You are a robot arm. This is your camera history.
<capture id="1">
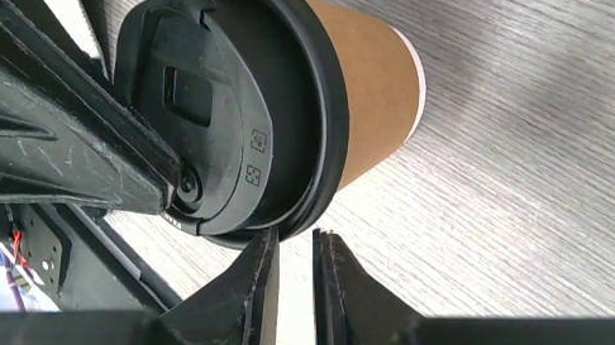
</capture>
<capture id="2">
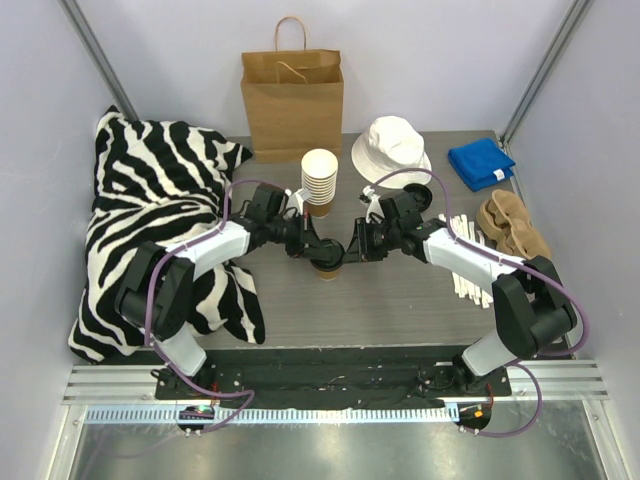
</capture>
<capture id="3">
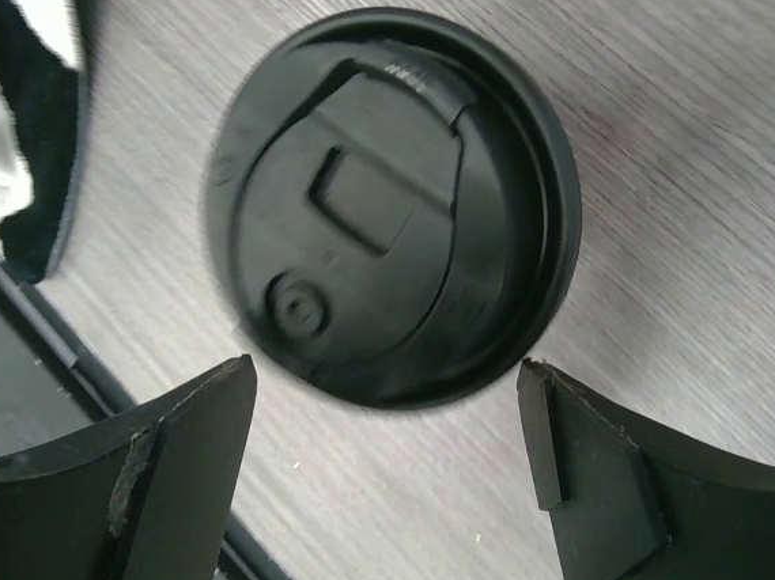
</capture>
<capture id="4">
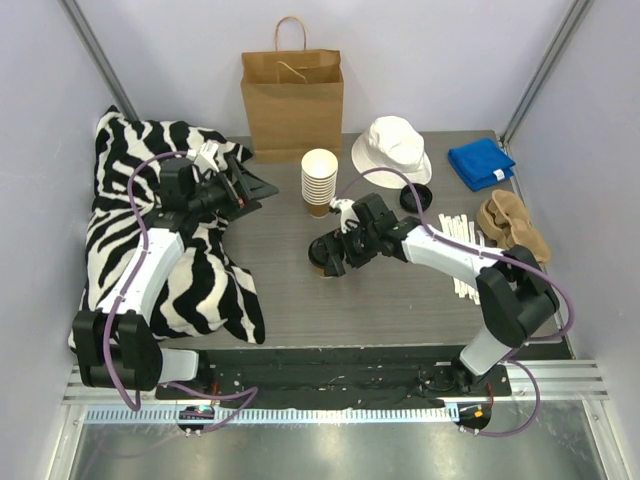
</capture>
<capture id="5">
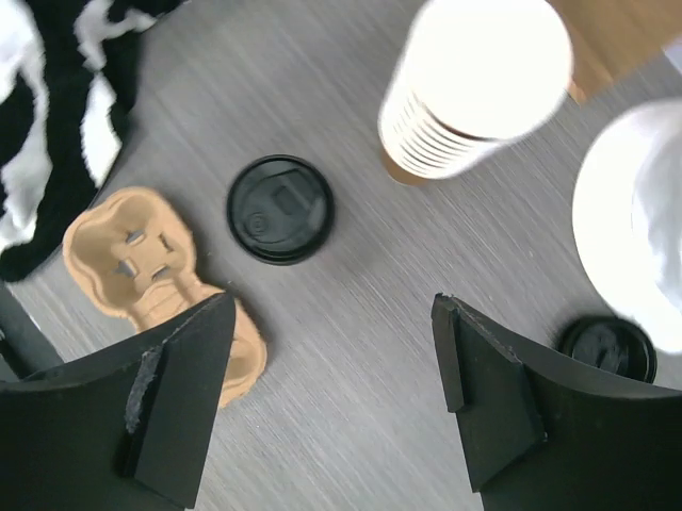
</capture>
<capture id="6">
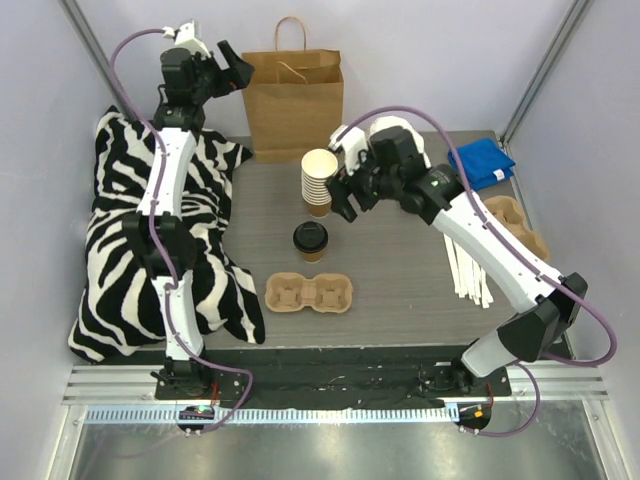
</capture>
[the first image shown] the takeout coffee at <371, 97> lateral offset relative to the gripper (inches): right: 0.9
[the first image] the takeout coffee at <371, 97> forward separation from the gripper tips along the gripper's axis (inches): 1.5
